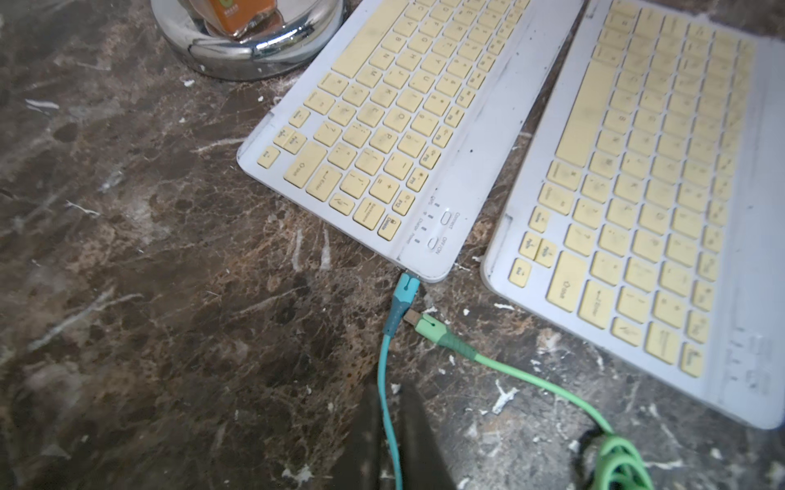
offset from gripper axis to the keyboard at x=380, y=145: Left by 6mm and up by 62mm.
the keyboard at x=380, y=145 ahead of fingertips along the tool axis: 120mm.
